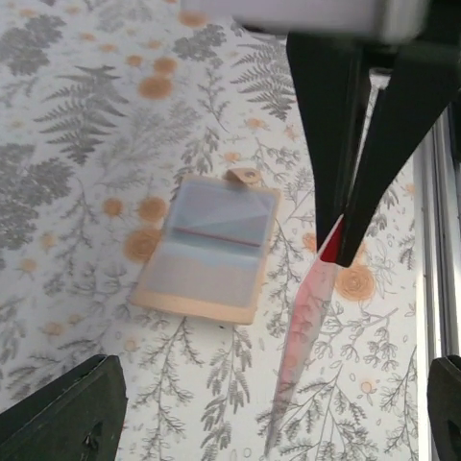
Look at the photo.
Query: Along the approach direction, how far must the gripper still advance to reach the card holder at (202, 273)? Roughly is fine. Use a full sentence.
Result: The forward offset of the card holder at (202, 273) from the gripper's fingertips along the approach axis is 26 cm.
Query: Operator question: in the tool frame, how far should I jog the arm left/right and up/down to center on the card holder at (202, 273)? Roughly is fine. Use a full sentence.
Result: The sideways and vertical offset from the gripper's axis to the card holder at (202, 273) is 7 cm left and 13 cm down.
